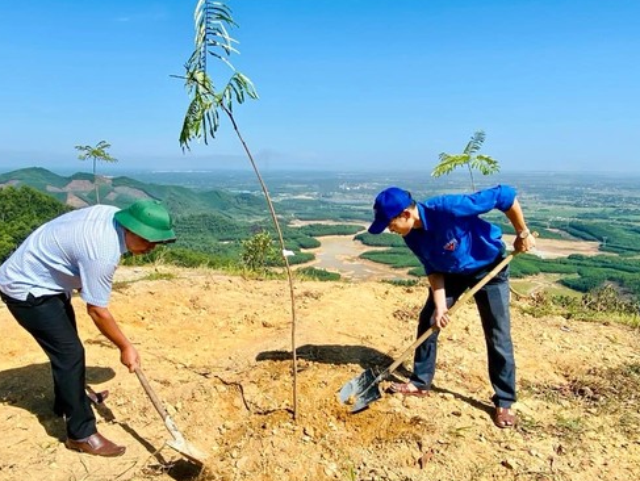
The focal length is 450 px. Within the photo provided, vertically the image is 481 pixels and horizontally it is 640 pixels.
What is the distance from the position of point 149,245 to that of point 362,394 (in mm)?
1979

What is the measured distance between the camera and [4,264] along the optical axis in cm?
279

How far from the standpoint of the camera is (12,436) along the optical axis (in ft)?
9.96

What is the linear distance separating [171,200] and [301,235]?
34.8 meters

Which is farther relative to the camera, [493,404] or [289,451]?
[493,404]

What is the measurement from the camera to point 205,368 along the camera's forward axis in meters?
4.29

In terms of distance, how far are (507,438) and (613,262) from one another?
161 ft

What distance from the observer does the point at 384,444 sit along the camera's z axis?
10.0ft

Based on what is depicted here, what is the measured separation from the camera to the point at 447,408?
11.5ft

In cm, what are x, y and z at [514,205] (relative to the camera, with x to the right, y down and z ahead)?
(130, -23, 310)

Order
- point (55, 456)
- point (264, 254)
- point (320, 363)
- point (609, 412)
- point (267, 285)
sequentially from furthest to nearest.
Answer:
point (264, 254) → point (267, 285) → point (320, 363) → point (609, 412) → point (55, 456)

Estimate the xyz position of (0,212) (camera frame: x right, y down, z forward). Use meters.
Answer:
(-17.11, -1.48, 23.88)

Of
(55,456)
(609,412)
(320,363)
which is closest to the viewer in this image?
(55,456)

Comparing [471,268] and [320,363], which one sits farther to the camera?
[320,363]

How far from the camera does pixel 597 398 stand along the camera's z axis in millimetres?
3757

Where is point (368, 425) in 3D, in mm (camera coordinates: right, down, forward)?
(360, 1377, 3303)

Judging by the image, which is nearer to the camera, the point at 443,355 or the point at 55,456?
the point at 55,456

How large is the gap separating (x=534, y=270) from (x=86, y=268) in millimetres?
44462

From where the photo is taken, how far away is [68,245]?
2601 mm

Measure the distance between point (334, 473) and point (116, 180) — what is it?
82.3 metres

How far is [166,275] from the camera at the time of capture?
748 cm

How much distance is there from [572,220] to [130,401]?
82569 mm

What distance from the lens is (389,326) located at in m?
5.35
